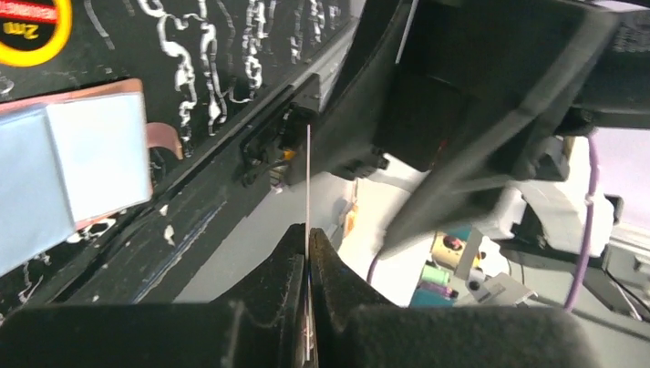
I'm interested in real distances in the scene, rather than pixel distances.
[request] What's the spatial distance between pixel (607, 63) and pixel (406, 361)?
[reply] Straight-line distance, pixel (607, 63) to pixel (406, 361): 0.245 meters.
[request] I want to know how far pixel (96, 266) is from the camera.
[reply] In camera coordinates, pixel (96, 266) has a depth of 0.326 meters.
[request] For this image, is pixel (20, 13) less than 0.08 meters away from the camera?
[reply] no
